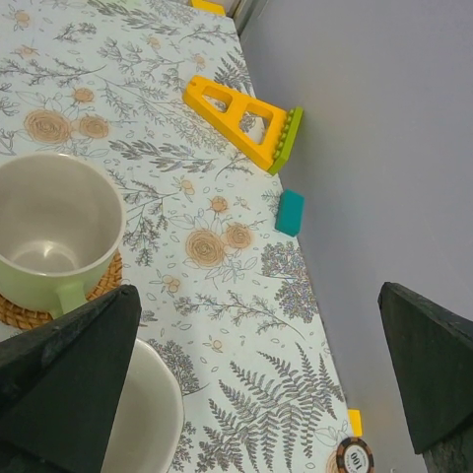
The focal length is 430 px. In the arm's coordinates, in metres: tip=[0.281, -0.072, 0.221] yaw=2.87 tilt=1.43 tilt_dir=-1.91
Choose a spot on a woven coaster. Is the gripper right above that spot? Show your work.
Woven coaster: at (21, 317)
Where the gripper would land: (129, 399)
Offset right in the image ≈ -0.086 m
Offset up in the image ≈ 0.048 m
Image right, in the arm's axes = (cos(yaw), sin(yaw)) = (cos(2.87), sin(2.87)) = (-0.963, 0.268)
Image up, in the arm's axes = (-sin(yaw), cos(yaw)) = (-0.268, -0.963)
Move = offset right * image right + offset up * image up = -0.086 * (-0.963, 0.268) + 0.048 * (-0.268, -0.963) = (0.070, -0.069) m
New position = tip + move = (0.281, -0.072) + (0.070, -0.069) = (0.351, -0.141) m
Length of the move = sqrt(0.070^2 + (-0.069)^2) = 0.098 m
Lined up (within 0.02 m)? 0.098 >= 0.02, so no
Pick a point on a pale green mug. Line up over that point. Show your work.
Pale green mug: at (49, 214)
Where the gripper would land: (129, 399)
Offset right in the image ≈ -0.085 m
Offset up in the image ≈ 0.106 m
Image right, in the arm's axes = (cos(yaw), sin(yaw)) = (cos(2.87), sin(2.87)) = (-0.963, 0.268)
Image up, in the arm's axes = (-sin(yaw), cos(yaw)) = (-0.268, -0.963)
Move = offset right * image right + offset up * image up = -0.085 * (-0.963, 0.268) + 0.106 * (-0.268, -0.963) = (0.053, -0.125) m
New position = tip + move = (0.281, -0.072) + (0.053, -0.125) = (0.334, -0.197) m
Length of the move = sqrt(0.053^2 + (-0.125)^2) = 0.136 m
Lined up to begin with (within 0.02 m)? 0.136 >= 0.02, so no
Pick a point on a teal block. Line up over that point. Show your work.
Teal block: at (290, 207)
Where the gripper would land: (129, 399)
Offset right in the image ≈ 0.140 m
Offset up in the image ≈ 0.213 m
Image right, in the arm's axes = (cos(yaw), sin(yaw)) = (cos(2.87), sin(2.87)) = (-0.963, 0.268)
Image up, in the arm's axes = (-sin(yaw), cos(yaw)) = (-0.268, -0.963)
Move = offset right * image right + offset up * image up = 0.140 * (-0.963, 0.268) + 0.213 * (-0.268, -0.963) = (-0.192, -0.168) m
New position = tip + move = (0.281, -0.072) + (-0.192, -0.168) = (0.089, -0.240) m
Length of the move = sqrt((-0.192)^2 + (-0.168)^2) = 0.255 m
Lined up to begin with (within 0.02 m)? 0.255 >= 0.02, so no
